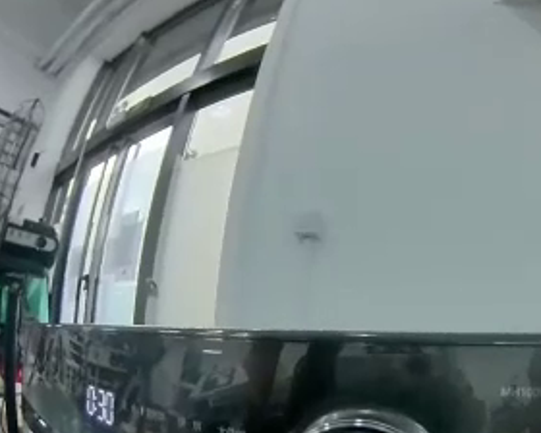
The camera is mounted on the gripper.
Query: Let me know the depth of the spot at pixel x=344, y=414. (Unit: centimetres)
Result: 7.9
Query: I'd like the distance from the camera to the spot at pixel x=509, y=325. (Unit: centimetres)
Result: 58.7
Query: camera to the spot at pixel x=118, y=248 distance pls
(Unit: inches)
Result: 92.2
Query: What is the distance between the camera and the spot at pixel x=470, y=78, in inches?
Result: 38.7
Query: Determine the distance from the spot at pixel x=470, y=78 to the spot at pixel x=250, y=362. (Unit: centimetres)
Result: 130.8
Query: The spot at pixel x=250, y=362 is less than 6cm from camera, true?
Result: No
